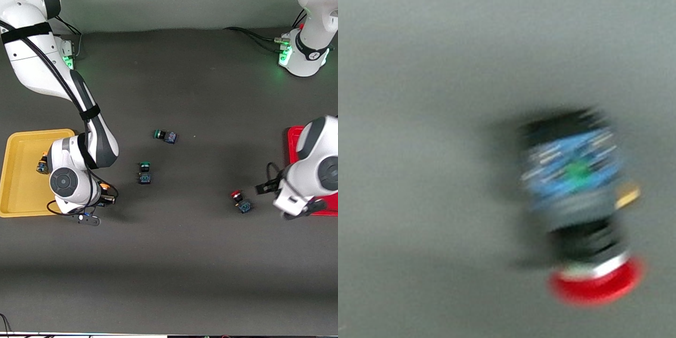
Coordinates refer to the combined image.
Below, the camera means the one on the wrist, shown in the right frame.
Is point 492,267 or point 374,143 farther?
point 492,267

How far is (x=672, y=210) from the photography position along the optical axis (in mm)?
282

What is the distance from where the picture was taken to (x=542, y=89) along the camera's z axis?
25.2 cm

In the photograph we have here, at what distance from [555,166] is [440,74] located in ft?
0.204

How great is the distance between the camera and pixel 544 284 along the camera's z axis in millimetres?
291

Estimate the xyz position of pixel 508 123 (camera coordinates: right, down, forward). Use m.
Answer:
(0.000, -0.020, 0.256)

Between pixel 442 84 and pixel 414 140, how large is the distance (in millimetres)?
28

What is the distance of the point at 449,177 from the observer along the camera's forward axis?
0.862 feet

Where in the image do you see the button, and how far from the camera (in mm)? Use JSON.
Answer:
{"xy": [577, 199], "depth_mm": 243}

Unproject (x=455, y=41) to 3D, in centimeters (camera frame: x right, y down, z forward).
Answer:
(-2.2, -5.3, 23.9)

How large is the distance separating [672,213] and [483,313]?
10.4 cm

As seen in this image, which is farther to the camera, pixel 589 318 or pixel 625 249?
pixel 589 318

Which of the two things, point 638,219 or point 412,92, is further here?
point 638,219

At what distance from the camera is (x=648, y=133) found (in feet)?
0.871

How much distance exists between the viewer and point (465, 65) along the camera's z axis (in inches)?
9.60

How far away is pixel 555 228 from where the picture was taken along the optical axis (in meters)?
0.249

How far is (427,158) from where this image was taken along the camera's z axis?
0.258 meters

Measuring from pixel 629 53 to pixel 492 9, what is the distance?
6.1 cm
